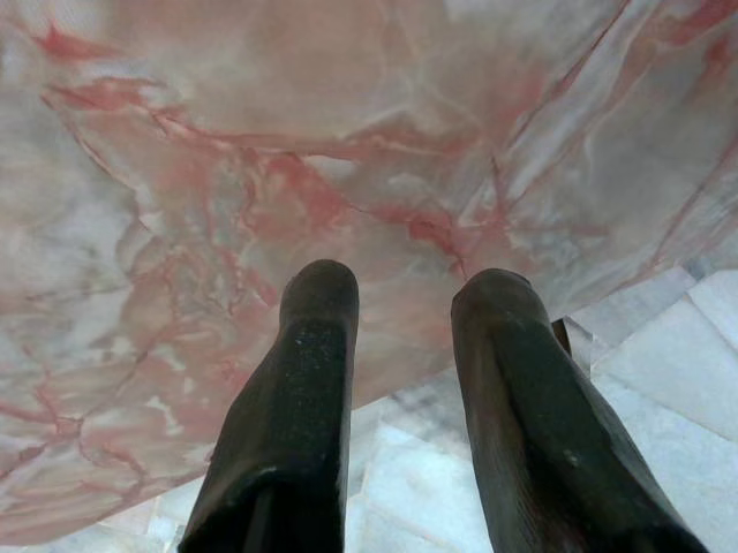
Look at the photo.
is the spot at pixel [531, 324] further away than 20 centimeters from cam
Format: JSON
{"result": false}
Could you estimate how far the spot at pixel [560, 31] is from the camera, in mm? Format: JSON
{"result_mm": 235}
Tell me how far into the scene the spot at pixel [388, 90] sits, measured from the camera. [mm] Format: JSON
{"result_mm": 220}
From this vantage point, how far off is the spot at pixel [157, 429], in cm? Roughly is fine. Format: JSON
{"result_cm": 38}
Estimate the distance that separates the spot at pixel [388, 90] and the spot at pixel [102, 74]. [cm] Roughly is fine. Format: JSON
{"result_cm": 12}
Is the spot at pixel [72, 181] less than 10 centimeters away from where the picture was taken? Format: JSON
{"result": false}
